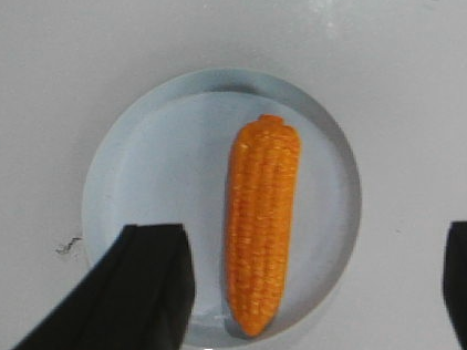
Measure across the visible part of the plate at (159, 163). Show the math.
True size ≈ 18.6 cm
Edge pixels: (122, 113), (330, 289)
Size in pixels = sqrt((330 - 122)^2 + (289 - 113)^2) = 272 px
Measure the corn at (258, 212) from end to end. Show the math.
True size ≈ 13.7 cm
Edge pixels: (245, 333), (269, 115)
Size in pixels = sqrt((269 - 245)^2 + (333 - 115)^2) = 219 px
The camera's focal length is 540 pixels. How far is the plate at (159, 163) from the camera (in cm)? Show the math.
Distance = focal length * true size / size in pixels = 540 * 18.6 / 272 = 36.9 cm
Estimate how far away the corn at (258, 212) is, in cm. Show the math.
Distance = focal length * true size / size in pixels = 540 * 13.7 / 219 = 33.8 cm
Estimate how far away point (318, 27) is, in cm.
40.6
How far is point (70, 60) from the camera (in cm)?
39.1
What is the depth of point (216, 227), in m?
0.372
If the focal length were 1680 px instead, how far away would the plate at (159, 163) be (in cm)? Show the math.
Distance = focal length * true size / size in pixels = 1680 * 18.6 / 272 = 114.9 cm
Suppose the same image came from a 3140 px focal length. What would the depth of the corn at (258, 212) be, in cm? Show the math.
Distance = focal length * true size / size in pixels = 3140 * 13.7 / 219 = 196.4 cm
